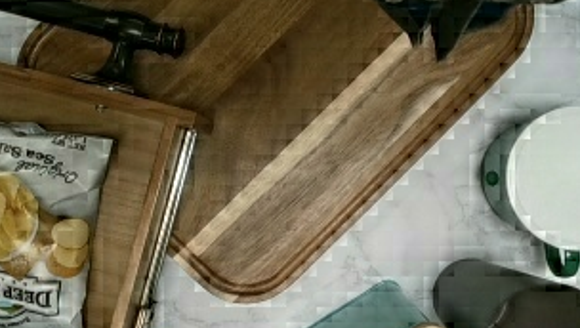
How far apart, point to point, are the dark wooden tray @ 306,145 and the surface at 277,277?
A: 12 centimetres
B: 20 centimetres
A

The surface at 174,54: more than 60 centimetres from the lens or not?
A: Yes
B: No
B

How far away from the viewer does the surface at 256,56 sit?
A: 27 centimetres
B: 52 centimetres
B

Depth of the dark wooden tray @ 306,145 from the viewer?
A: 52 centimetres
B: 81 centimetres
A

